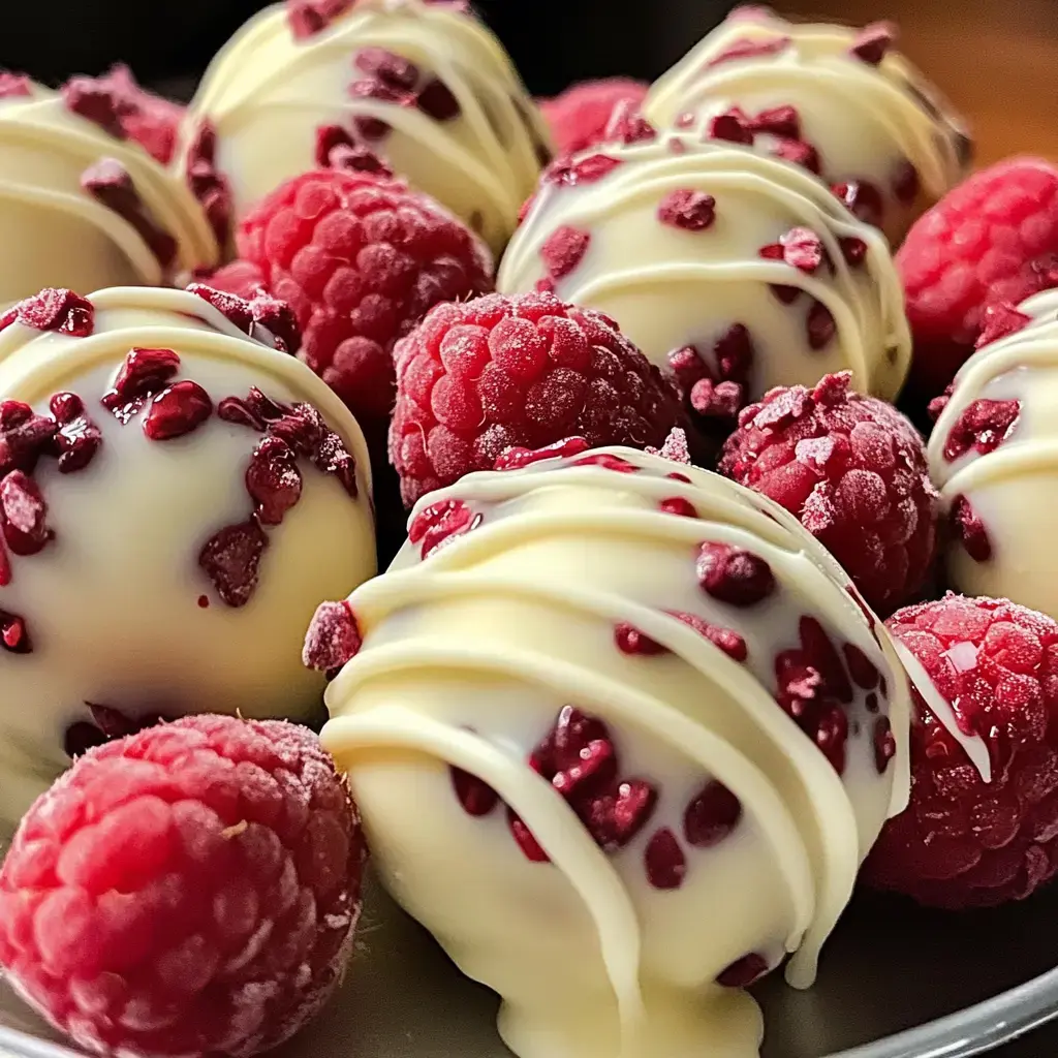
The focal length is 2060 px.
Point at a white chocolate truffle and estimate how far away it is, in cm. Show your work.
Location: (716, 263)
Edges: (532, 204), (907, 331)
Size in the image = √((907 − 532)² + (331 − 204)²) = 396 px
Actual size ≈ 3.4 cm
Depth = focal length × actual size ÷ size in the image = 2060 × 3.4 ÷ 396 = 17.7 cm
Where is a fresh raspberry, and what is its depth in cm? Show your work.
Location: (517, 386)
Edges: (398, 403), (656, 369)
Size in the image = √((656 − 398)² + (403 − 369)²) = 260 px
Actual size ≈ 2.0 cm
Depth = focal length × actual size ÷ size in the image = 2060 × 2.0 ÷ 260 = 15.8 cm
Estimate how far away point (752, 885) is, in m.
0.137
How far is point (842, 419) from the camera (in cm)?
15.9
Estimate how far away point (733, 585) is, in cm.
13.7
